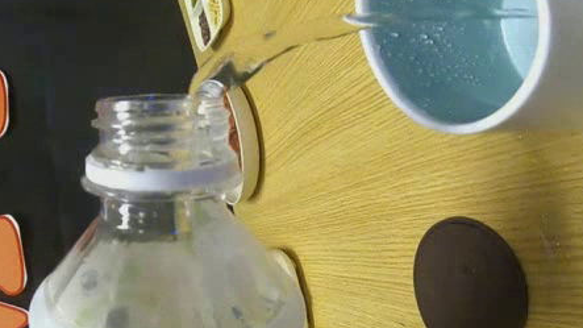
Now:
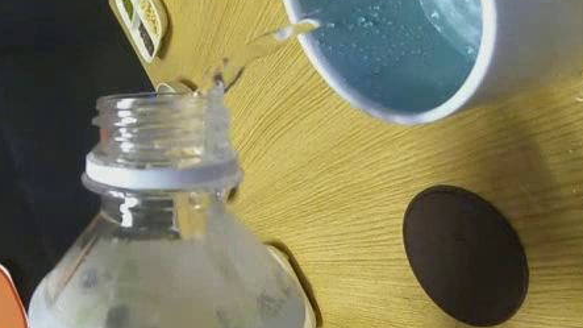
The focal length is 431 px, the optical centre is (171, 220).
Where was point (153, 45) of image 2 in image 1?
[210, 35]
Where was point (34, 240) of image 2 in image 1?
[52, 201]
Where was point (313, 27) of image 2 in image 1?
[378, 32]
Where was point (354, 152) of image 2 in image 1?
[385, 169]
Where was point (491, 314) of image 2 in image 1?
out of view
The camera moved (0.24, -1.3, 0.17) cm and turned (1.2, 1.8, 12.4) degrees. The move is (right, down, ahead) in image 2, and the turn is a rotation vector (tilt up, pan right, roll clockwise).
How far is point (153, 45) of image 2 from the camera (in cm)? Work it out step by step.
Match in image 1: (210, 35)
Lens distortion: too large to triangulate
Depth by eye ≈ 57.6 cm
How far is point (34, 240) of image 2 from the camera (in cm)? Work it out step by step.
Match in image 1: (52, 201)
Lens distortion: small
Without the rotation = (52, 201) rotated by (-1.2, -1.8, -12.4) degrees = (37, 238)
Disparity in x = 37 − 34 = 3 px, too small to triangulate
Depth by eye ≈ 73.6 cm
